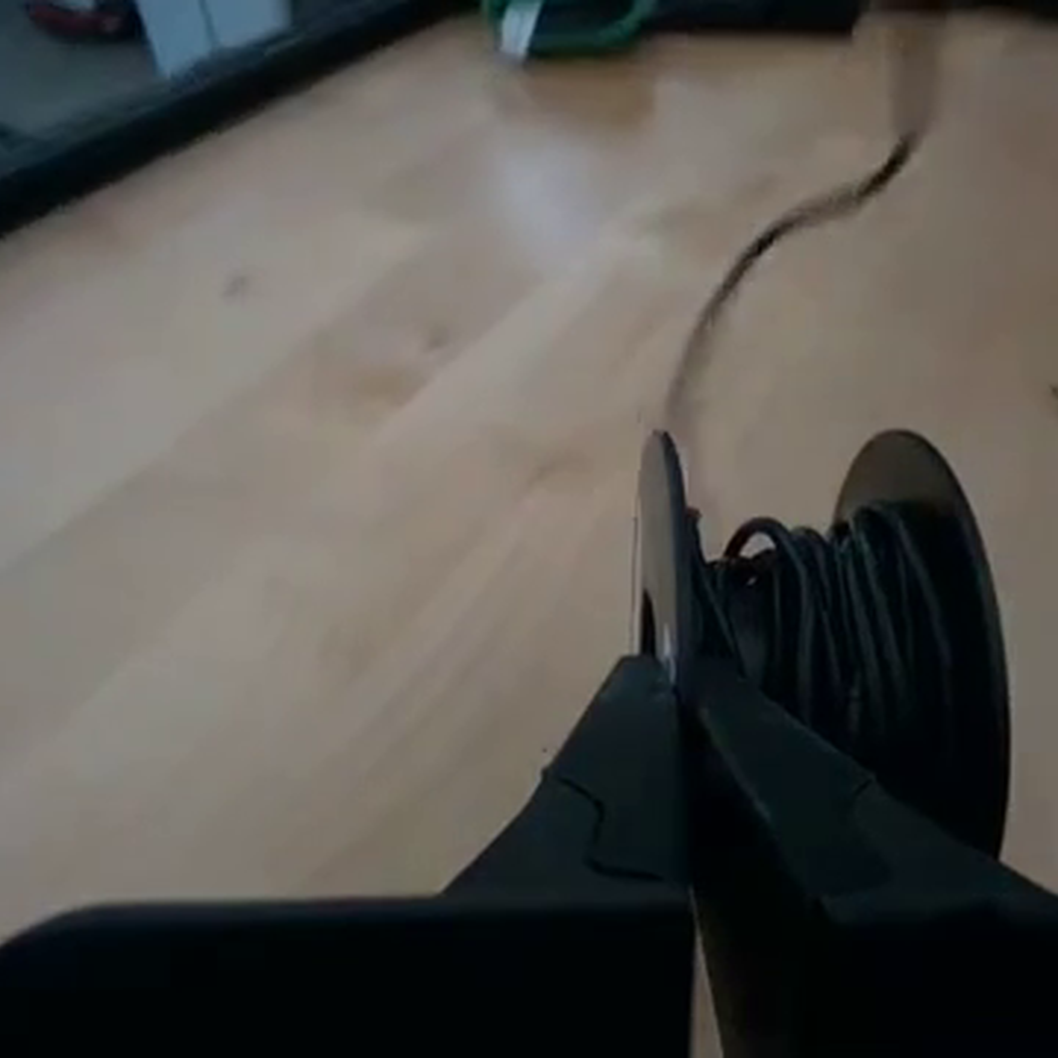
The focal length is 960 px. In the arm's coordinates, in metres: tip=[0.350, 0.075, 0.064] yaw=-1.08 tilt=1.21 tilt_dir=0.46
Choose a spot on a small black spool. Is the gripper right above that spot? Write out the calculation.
Small black spool: at (847, 662)
Where the gripper would land: (641, 957)
Gap right in the image ≈ 0.024 m
Gap up in the image ≈ 0.015 m
Image right, in the arm's axes = (cos(yaw), sin(yaw)) = (cos(-1.08), sin(-1.08)) = (0.471, -0.882)
Image up, in the arm's axes = (-sin(yaw), cos(yaw)) = (0.882, 0.471)
Move = gap right × image right + gap up × image up = 0.024 × (0.471, -0.882) + 0.015 × (0.882, 0.471) = (0.025, -0.014) m
Goal = tip + move = (0.350, 0.075) + (0.025, -0.014) = (0.375, 0.061) m
Distance to move = √(0.025² + (-0.014)²) = 0.029 m
Lined up (within 0.02 m)? 0.029 ≥ 0.02, so no
